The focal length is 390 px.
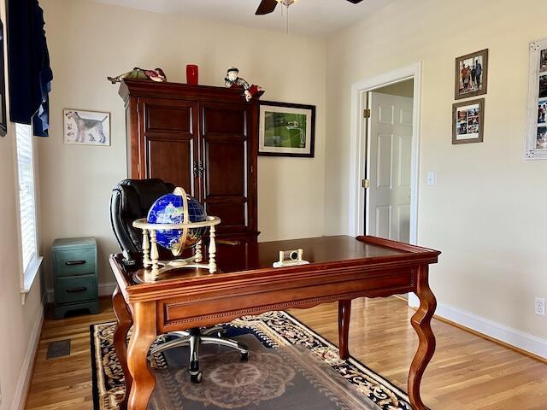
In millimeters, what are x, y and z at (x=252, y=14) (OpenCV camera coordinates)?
(-209, -1898, 3939)

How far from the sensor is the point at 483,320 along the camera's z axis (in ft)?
9.64

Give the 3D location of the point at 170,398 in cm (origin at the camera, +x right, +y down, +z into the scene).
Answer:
(-54, 101, 205)

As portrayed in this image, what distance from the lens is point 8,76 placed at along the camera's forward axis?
2.02 meters

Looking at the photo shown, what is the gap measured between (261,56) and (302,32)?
57cm

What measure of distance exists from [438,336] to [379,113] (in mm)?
2360

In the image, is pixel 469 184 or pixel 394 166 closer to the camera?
pixel 469 184

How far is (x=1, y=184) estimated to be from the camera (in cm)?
179

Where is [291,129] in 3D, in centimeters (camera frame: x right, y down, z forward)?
(21, -87, 457)

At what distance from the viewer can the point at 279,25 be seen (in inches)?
167

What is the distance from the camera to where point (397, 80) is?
3.69 m

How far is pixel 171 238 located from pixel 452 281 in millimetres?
2589

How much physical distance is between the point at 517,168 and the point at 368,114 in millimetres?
1791

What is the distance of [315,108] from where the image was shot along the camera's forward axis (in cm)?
470

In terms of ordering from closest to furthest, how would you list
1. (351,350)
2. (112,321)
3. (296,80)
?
1. (351,350)
2. (112,321)
3. (296,80)

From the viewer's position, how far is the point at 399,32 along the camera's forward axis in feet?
11.8

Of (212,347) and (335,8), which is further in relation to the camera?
(335,8)

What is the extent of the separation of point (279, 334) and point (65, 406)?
1.41m

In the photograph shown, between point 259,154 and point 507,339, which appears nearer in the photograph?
point 507,339

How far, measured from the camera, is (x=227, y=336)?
9.36 feet

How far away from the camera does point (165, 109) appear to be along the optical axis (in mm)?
3365

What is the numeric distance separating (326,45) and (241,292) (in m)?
3.95

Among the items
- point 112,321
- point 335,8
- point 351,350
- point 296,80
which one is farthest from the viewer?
point 296,80
